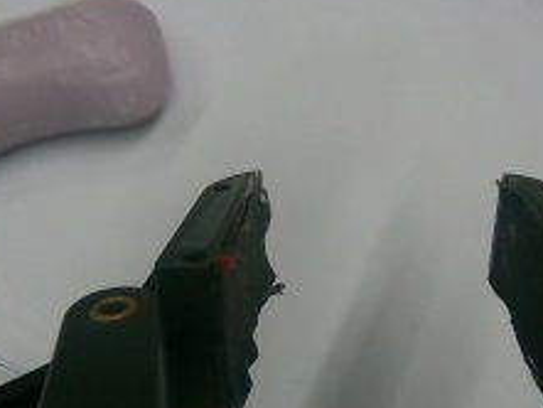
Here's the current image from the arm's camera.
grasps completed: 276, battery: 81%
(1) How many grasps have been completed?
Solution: 276 grasps have been completed.
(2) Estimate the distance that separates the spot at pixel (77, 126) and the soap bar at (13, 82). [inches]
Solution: 0.9 in
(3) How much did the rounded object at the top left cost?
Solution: I can't tell what it cost from a photo.
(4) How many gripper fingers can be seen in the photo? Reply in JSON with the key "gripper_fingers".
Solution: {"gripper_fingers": 2}
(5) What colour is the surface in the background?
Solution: The surface is a pale greyish white.
